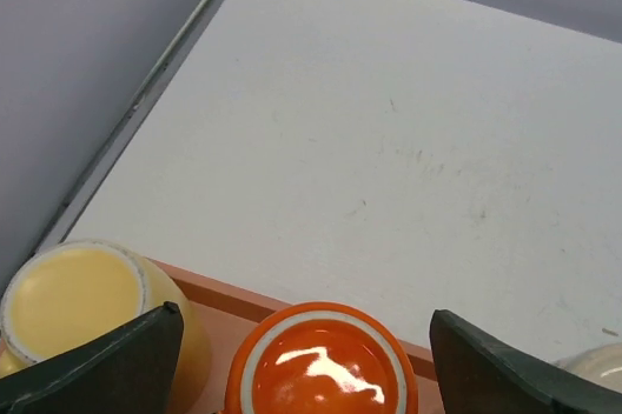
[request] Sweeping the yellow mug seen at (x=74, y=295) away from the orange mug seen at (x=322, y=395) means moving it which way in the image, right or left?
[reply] left
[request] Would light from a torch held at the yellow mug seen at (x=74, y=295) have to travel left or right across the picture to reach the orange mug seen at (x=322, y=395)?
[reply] right
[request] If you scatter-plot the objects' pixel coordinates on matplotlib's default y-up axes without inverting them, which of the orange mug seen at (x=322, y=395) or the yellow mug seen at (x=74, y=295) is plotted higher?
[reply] the orange mug
